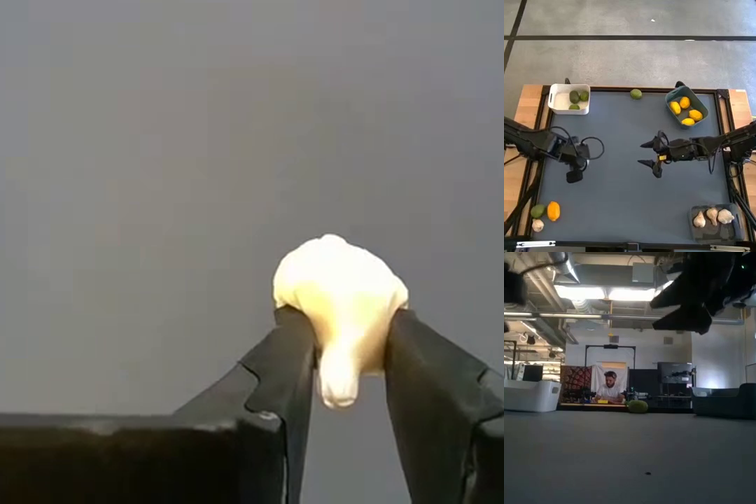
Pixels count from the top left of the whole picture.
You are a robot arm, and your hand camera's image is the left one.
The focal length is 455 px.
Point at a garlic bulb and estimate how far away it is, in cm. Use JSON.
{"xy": [336, 297], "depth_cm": 9.8}
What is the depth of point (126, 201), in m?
0.180
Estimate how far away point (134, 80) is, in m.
0.179
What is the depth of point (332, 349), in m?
0.095
